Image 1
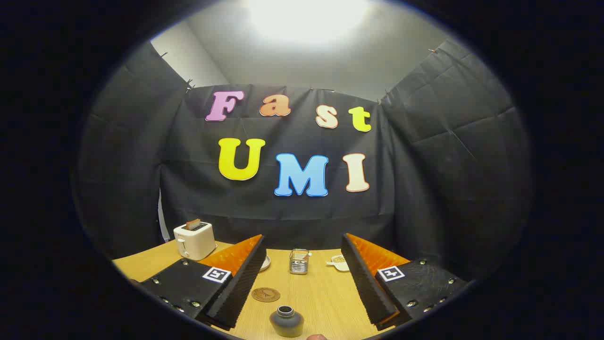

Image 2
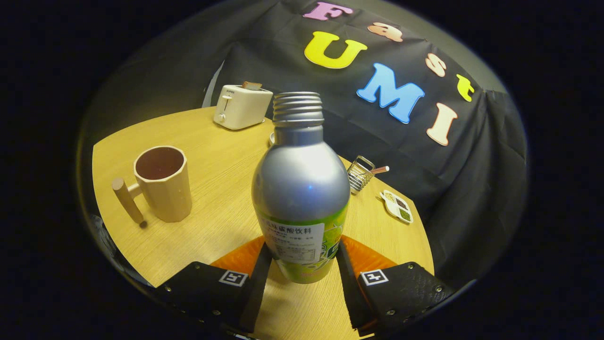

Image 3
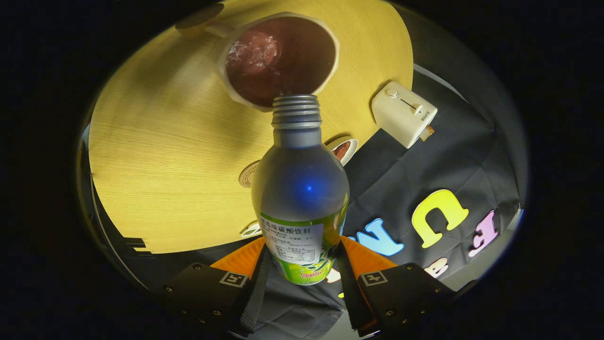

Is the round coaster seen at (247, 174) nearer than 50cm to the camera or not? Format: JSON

{"value": true}

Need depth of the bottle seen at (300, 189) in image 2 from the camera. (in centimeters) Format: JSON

{"value_cm": 7.4}

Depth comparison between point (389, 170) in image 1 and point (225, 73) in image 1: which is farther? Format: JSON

{"value": "point (225, 73) in image 1"}

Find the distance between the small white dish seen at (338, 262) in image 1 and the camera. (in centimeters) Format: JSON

{"value_cm": 56.7}

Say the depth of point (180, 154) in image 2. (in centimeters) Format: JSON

{"value_cm": 17.9}

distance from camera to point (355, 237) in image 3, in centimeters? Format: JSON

{"value_cm": 74.5}

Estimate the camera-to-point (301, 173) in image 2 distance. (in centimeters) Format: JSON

{"value_cm": 7.5}

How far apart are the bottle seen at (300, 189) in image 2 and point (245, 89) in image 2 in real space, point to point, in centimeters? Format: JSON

{"value_cm": 58.0}

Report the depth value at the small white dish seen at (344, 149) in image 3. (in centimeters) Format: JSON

{"value_cm": 52.4}

